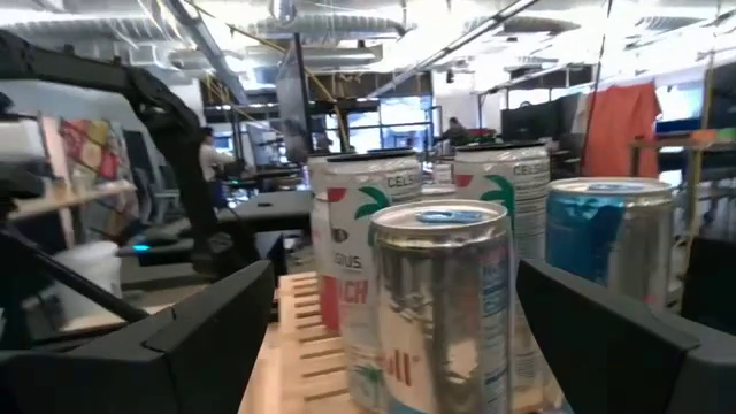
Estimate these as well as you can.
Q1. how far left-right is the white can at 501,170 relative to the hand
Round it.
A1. 7 centimetres to the right.

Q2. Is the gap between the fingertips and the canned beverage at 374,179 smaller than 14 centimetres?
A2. Yes.

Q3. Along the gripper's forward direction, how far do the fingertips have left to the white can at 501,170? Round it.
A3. About 11 centimetres.

